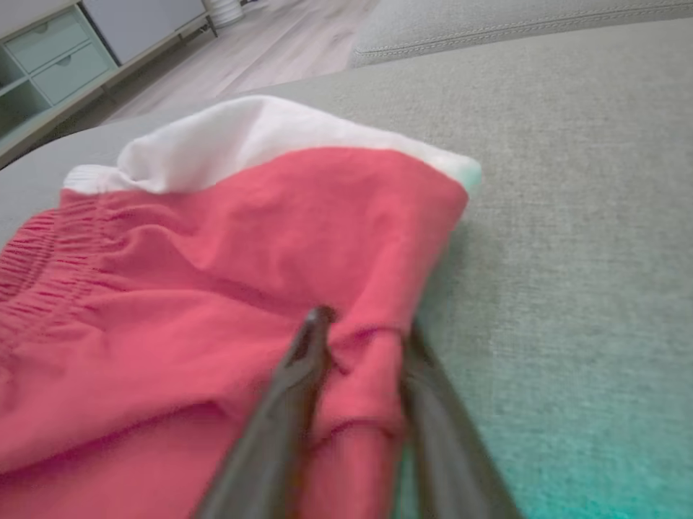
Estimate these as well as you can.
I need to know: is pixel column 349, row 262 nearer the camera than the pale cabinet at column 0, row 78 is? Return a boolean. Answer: True
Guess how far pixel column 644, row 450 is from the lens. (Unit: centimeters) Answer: Roughly 6.5 centimeters.
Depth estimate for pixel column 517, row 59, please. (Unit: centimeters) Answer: Roughly 20.7 centimeters.
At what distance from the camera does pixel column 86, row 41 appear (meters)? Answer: Roughly 1.834 meters.
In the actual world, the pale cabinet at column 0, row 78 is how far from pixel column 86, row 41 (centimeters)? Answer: Roughly 43.7 centimeters.
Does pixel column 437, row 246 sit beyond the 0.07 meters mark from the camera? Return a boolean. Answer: True
